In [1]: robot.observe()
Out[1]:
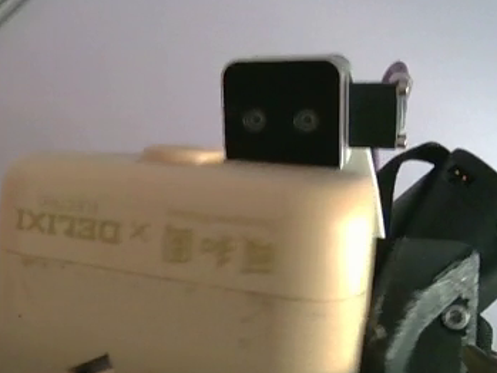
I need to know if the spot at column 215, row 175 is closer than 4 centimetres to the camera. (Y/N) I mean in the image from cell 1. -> N
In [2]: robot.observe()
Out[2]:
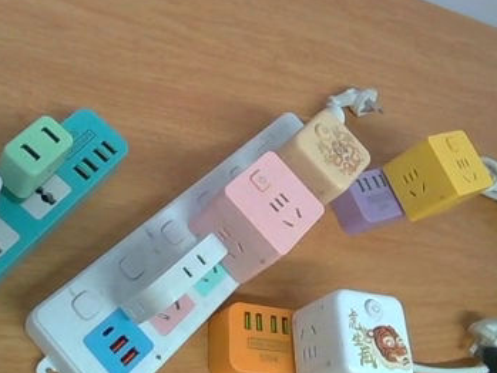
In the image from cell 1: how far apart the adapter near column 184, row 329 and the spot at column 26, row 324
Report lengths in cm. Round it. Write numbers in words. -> three centimetres
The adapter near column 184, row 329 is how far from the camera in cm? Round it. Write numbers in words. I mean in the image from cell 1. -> eight centimetres
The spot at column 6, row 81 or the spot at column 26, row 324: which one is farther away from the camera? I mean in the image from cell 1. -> the spot at column 6, row 81
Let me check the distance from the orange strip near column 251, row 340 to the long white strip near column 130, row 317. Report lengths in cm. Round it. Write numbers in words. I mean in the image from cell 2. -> nine centimetres
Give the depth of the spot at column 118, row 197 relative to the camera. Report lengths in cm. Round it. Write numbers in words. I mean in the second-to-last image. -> eight centimetres
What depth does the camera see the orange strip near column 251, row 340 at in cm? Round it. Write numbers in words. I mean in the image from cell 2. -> thirty-nine centimetres
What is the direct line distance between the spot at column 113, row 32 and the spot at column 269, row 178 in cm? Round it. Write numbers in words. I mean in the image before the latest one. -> seventy-nine centimetres
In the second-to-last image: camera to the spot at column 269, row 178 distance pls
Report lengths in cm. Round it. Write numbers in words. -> eight centimetres
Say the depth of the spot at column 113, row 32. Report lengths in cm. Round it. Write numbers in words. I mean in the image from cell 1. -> eighty-one centimetres
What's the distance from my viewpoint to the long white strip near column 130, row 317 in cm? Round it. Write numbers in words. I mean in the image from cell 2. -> thirty-four centimetres
